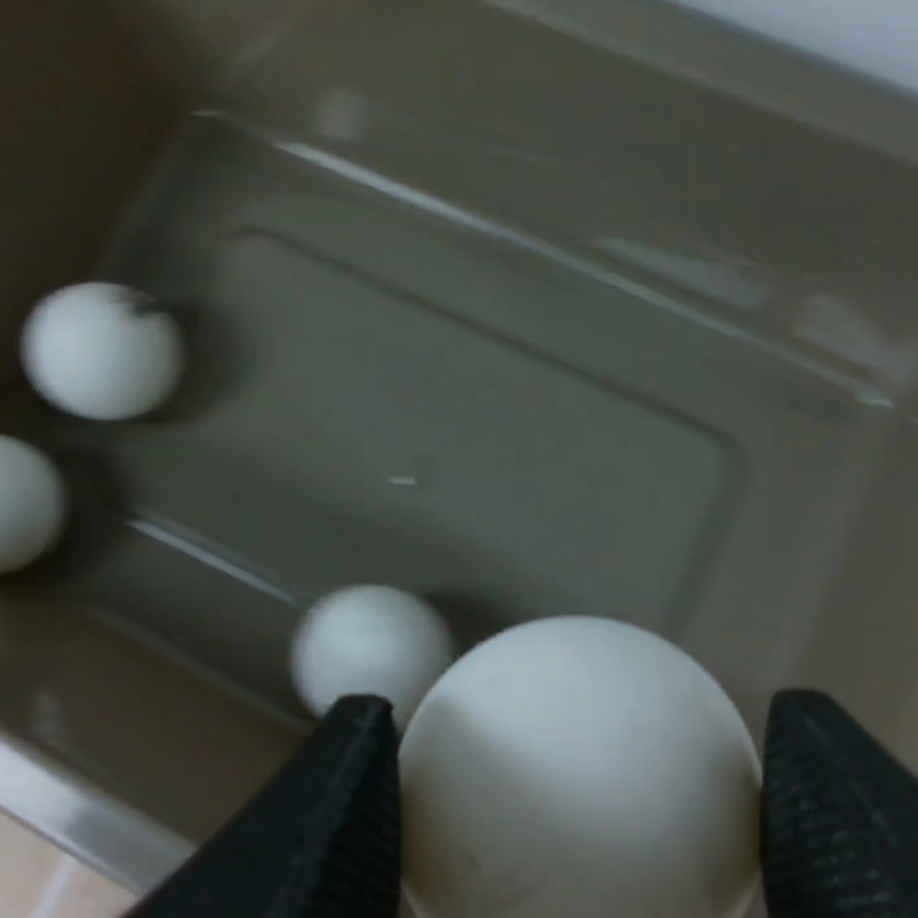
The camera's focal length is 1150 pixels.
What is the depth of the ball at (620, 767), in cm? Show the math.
Actual size ≈ 3.5 cm
Edge pixels: (400, 767), (760, 767)
Size in the image = 760 - 400 = 360 px
Distance from the camera = focal length · actual size / size in the image = 1150 · 3.5 / 360 = 11.2 cm
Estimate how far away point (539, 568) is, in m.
0.322
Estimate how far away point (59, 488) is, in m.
0.328
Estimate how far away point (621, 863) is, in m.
0.100
